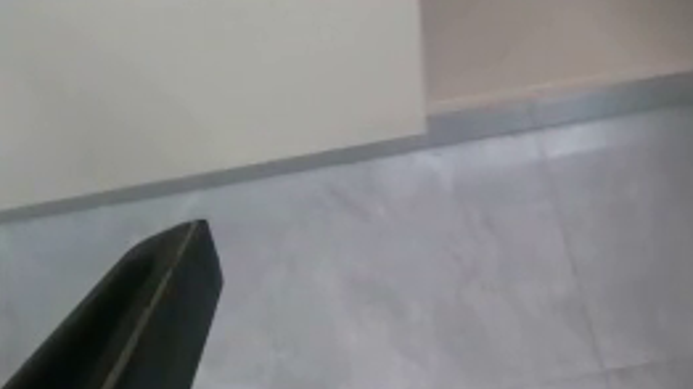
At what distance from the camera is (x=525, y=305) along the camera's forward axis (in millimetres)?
804

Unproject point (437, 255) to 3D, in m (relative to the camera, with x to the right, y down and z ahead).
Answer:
(0.090, 0.059, 0.839)

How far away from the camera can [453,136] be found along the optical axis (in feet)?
2.907

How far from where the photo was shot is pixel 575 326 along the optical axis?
2.586 feet

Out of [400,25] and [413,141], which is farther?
[413,141]

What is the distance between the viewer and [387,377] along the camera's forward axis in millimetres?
788

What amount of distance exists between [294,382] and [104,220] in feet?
0.830

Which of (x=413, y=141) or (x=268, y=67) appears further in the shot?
(x=413, y=141)

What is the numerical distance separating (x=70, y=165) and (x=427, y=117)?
297 millimetres

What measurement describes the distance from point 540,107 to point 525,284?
17.7 centimetres

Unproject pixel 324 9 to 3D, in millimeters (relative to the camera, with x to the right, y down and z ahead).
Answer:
(-13, -127, 628)

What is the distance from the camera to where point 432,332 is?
2.633ft

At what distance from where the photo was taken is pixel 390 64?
0.693 m

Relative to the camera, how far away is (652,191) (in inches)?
33.26

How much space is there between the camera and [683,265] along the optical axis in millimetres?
804

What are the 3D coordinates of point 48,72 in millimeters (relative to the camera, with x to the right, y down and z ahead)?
(-201, -82, 647)

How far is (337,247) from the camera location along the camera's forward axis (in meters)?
0.855

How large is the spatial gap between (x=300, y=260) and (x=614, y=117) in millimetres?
356

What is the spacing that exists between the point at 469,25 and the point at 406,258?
0.738 feet

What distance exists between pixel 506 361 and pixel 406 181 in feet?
0.694
